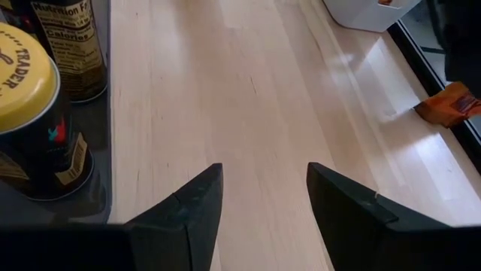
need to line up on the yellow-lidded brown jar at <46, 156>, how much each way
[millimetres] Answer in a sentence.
Move 105 mm to the left and 4 mm up.

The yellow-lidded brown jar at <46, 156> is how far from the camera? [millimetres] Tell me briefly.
Maybe 118 mm.

